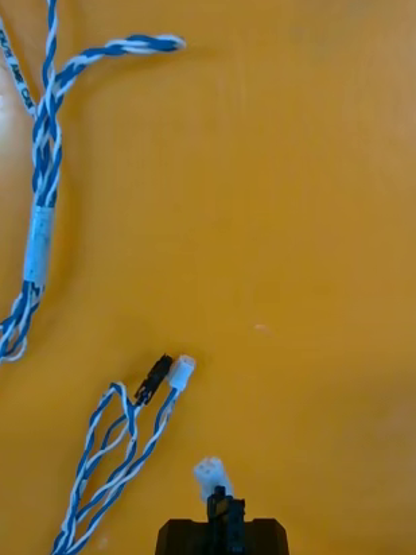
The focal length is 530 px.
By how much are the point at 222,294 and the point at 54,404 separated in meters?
0.059

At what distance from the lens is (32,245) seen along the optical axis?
13.3 centimetres

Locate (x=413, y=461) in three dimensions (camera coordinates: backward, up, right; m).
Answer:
(-0.156, -0.055, 0.061)

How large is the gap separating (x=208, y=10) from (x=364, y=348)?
0.317 ft

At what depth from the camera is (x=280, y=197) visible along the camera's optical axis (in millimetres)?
137

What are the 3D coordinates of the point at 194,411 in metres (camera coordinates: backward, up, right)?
(-0.154, -0.039, -0.004)

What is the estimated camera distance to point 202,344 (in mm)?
148

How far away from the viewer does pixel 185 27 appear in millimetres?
128

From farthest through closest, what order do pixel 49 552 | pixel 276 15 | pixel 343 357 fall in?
pixel 49 552 → pixel 343 357 → pixel 276 15

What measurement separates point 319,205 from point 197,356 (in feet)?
0.175

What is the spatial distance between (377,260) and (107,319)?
0.075 metres

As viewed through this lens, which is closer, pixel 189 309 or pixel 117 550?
pixel 189 309

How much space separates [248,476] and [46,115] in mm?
115

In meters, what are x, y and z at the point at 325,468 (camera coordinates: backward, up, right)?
(-0.158, -0.057, 0.035)

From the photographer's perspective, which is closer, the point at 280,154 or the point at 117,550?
the point at 280,154

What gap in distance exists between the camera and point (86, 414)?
0.510ft

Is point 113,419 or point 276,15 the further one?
point 113,419

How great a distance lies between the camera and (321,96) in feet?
0.429

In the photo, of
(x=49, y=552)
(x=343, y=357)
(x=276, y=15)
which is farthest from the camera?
(x=49, y=552)

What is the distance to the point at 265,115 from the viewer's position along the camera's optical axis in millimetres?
132

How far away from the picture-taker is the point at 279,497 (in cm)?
16.1

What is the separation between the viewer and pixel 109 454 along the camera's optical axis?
0.515 feet

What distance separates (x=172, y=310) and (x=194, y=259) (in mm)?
16
